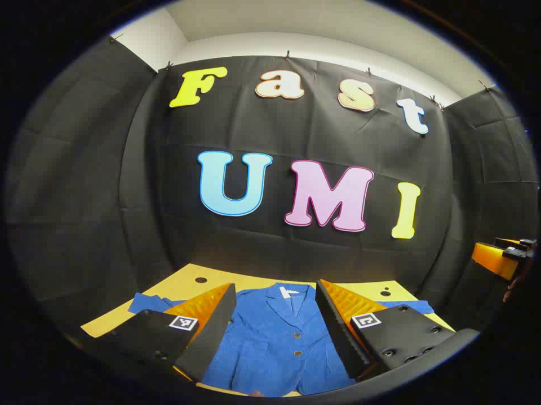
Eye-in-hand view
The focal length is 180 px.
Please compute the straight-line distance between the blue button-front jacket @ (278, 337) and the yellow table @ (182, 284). 478 millimeters
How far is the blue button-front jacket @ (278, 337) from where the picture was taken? 380 millimeters
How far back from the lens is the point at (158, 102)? 757 millimeters
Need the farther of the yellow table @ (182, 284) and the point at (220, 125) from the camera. The point at (220, 125)
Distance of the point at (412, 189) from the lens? 681 millimeters
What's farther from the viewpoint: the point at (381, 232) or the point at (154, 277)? The point at (154, 277)
